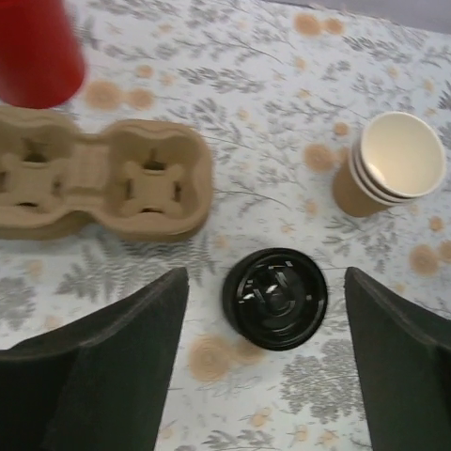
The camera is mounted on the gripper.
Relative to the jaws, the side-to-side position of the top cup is 13 cm to the right.
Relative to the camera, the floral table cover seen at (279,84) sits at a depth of 47 cm.
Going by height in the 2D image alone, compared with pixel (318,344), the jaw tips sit higher.
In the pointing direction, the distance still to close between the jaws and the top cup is 21 cm.
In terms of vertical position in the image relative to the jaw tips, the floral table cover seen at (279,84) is further up.
